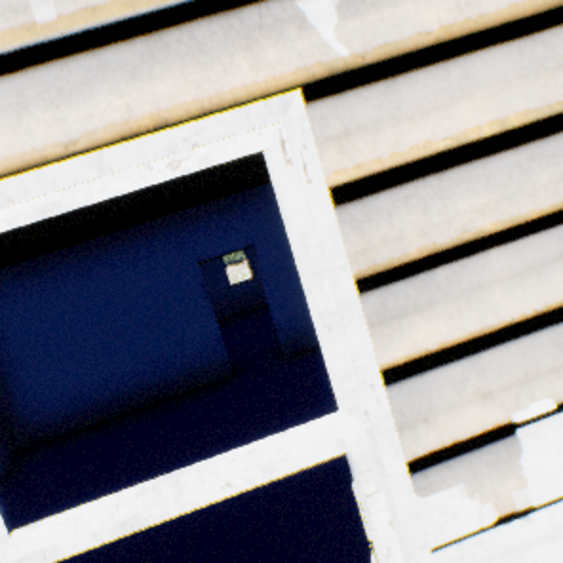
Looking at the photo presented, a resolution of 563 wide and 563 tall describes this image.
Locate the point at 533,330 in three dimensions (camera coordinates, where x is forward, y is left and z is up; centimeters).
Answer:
(163, -61, -13)

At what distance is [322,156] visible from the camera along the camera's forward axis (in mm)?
1470

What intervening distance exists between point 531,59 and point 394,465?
3.33 ft

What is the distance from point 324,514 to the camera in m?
4.89

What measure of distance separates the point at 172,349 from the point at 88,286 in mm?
1940

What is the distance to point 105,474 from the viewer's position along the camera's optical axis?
24.5ft

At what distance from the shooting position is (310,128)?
1463 millimetres

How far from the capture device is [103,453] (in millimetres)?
8493

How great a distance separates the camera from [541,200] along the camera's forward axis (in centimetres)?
164

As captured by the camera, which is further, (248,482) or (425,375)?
(425,375)

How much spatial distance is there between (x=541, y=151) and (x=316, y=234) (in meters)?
0.60

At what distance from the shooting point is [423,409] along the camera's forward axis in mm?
1537

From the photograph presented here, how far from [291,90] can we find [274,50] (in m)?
0.09

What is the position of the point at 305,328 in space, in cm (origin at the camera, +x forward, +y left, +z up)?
(1203, -39, -97)

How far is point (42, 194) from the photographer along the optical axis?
126 cm

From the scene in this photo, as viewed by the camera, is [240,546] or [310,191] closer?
[310,191]

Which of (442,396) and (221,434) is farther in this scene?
(221,434)

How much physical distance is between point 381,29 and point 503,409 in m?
0.95

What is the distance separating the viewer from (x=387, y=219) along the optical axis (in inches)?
59.7

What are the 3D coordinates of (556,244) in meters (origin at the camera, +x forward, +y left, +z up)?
(1.65, -0.66, 0.08)

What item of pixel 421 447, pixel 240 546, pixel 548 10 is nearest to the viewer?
pixel 421 447

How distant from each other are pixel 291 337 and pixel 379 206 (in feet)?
34.5

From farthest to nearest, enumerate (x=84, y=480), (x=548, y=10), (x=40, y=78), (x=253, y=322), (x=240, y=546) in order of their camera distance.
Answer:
(x=253, y=322)
(x=84, y=480)
(x=240, y=546)
(x=548, y=10)
(x=40, y=78)
